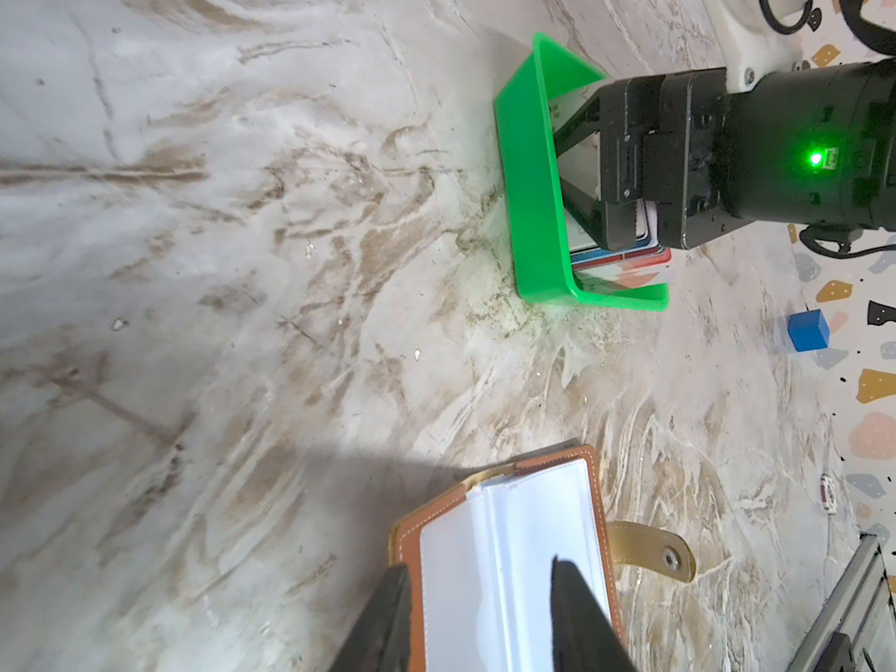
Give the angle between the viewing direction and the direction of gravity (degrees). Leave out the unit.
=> 38
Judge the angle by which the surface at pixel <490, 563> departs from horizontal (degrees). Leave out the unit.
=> 4
